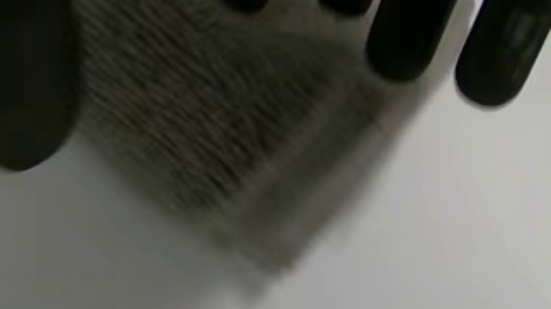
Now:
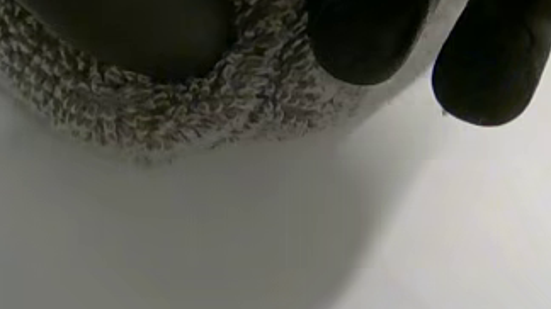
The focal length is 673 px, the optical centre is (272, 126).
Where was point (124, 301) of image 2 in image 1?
out of view
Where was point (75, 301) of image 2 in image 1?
out of view
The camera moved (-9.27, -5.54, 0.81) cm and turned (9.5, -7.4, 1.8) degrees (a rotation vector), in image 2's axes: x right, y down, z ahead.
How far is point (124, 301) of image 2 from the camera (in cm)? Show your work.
In image 1: out of view, so can't triangulate
Depth ≈ 15.0 cm
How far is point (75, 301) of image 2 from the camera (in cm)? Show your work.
In image 1: out of view, so can't triangulate
Depth ≈ 14.6 cm
